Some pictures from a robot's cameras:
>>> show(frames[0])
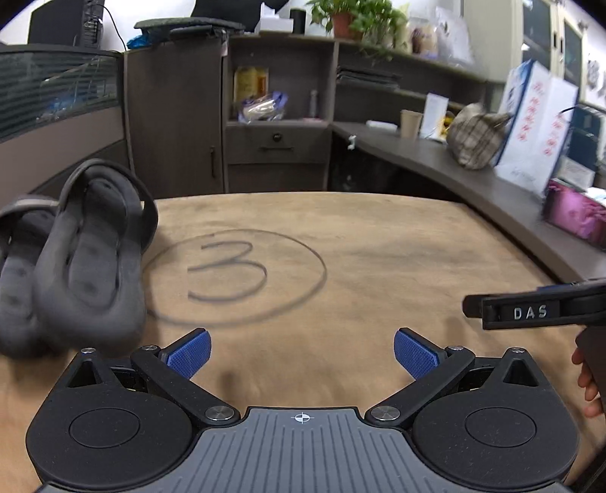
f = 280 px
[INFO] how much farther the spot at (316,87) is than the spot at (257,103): 182 millimetres
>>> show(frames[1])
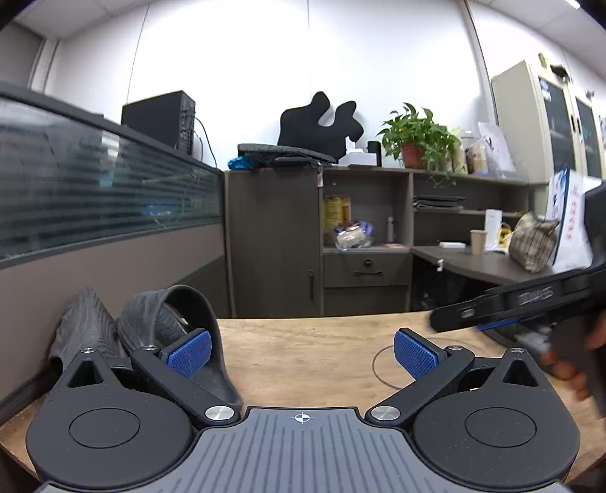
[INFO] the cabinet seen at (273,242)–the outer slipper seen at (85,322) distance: 993 millimetres
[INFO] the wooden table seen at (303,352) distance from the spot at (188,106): 1333 millimetres
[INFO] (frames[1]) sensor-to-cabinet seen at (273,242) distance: 1199 millimetres
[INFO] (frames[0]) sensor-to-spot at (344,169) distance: 1218 millimetres
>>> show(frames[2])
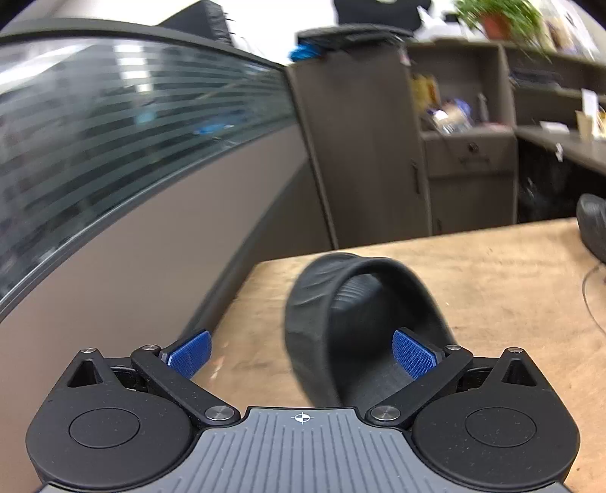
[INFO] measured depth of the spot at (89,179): 189 millimetres
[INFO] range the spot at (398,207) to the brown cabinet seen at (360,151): 259 millimetres
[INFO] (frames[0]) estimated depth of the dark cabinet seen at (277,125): 968 millimetres
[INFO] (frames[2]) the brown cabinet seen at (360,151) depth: 960 millimetres
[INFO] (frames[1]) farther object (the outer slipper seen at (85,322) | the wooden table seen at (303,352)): the wooden table
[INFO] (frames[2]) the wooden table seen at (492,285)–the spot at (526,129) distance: 944 millimetres
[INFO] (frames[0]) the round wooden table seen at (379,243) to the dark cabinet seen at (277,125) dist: 847 millimetres
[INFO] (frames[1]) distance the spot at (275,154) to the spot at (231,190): 248 millimetres
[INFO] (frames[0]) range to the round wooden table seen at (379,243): 301 millimetres
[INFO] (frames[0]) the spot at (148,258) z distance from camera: 251 millimetres
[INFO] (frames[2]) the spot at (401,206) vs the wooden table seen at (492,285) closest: the wooden table seen at (492,285)
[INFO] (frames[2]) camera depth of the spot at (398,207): 1035 millimetres
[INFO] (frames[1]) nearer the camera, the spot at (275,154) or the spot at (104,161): the spot at (104,161)
